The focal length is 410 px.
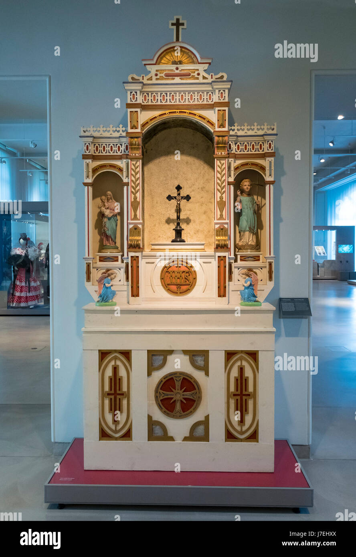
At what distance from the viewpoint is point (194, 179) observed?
3.62 metres

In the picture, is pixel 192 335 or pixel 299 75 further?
pixel 299 75

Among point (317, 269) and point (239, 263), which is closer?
point (239, 263)

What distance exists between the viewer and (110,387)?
310 cm

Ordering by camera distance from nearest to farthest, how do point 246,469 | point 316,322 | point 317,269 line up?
point 246,469, point 316,322, point 317,269

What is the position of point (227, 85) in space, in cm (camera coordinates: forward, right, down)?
(317, 38, -149)

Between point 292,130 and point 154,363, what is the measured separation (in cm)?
234

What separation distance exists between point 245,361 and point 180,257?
983mm

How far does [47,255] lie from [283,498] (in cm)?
951

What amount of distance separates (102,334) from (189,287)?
2.66 ft

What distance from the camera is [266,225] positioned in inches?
131

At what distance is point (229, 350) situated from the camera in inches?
120

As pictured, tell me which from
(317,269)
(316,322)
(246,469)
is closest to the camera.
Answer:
(246,469)

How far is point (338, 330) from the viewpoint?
9281 mm

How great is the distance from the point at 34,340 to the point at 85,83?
20.7ft

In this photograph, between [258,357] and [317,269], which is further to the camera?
[317,269]

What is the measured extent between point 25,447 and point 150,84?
3396 millimetres

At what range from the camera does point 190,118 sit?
10.7ft

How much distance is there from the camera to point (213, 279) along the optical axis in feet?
11.1

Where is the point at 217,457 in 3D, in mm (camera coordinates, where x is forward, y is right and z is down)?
(3047, 289, 1322)

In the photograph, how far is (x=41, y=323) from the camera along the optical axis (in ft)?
34.6

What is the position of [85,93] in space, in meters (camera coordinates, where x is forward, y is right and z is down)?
(3.62, -0.81, -1.63)

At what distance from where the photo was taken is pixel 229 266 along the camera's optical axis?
3340 millimetres
